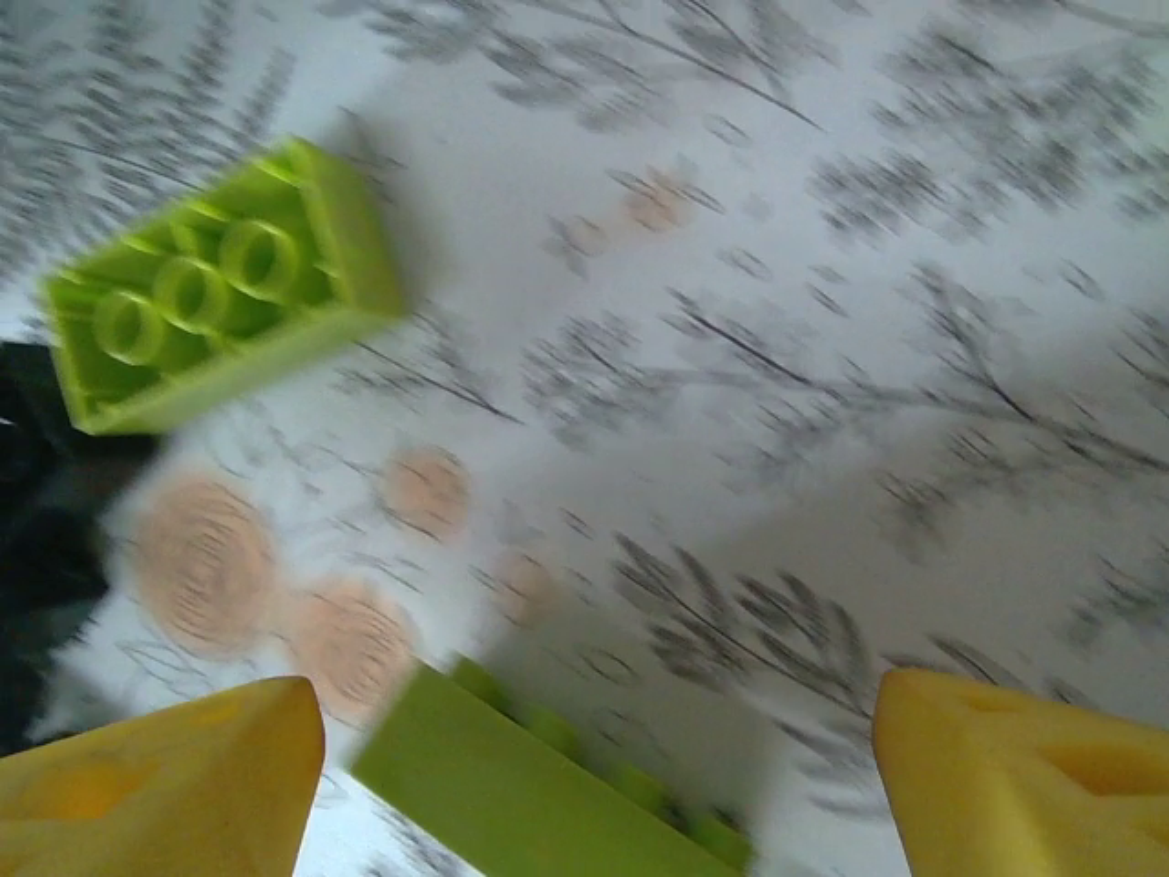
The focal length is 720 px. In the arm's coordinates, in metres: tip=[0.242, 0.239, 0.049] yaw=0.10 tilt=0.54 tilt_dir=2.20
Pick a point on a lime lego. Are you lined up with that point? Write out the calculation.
Lime lego: pixel (514, 792)
Spot straight below the gripper: (654, 638)
Offset right in the picture ~ -0.019 m
Offset up in the picture ~ -0.020 m
Picture right, in the arm's axes = (cos(yaw), sin(yaw)) = (cos(0.10), sin(0.10)) = (0.995, 0.100)
Picture up, in the arm's axes = (-sin(yaw), cos(yaw)) = (-0.100, 0.995)
Move = offset right * picture right + offset up * picture up = -0.019 * (0.995, 0.100) + (-0.020) * (-0.100, 0.995) = (-0.017, -0.022) m
Target = tip + move = (0.242, 0.239) + (-0.017, -0.022) = (0.225, 0.217) m
Distance to move = sqrt((-0.017)**2 + (-0.022)**2) = 0.028 m
Lined up (within 0.02 m)? 0.028 >= 0.02, so no
